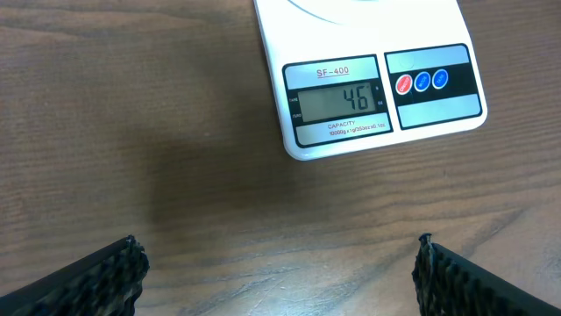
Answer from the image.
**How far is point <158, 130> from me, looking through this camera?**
~19 centimetres

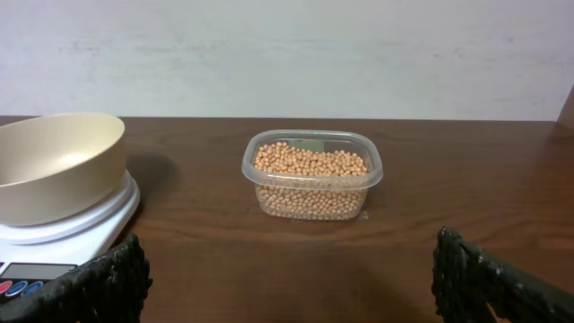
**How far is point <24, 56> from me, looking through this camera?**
~57 centimetres

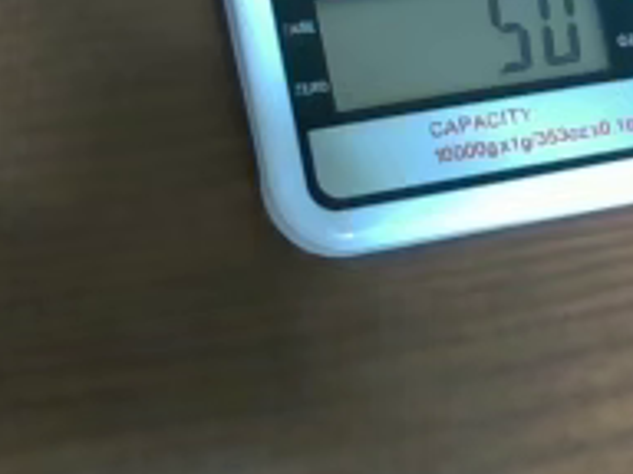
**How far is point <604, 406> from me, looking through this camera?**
~20 centimetres

